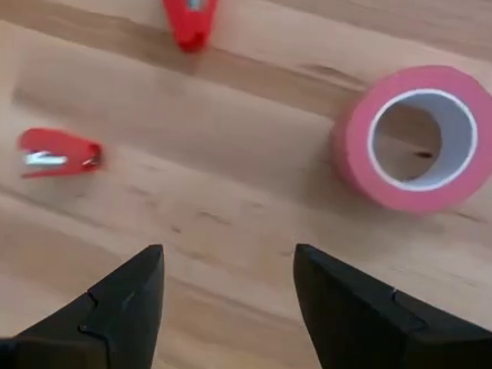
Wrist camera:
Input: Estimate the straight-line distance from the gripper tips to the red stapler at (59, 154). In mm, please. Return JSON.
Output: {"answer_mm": 118}
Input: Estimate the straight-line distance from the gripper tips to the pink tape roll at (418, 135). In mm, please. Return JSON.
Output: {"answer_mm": 119}
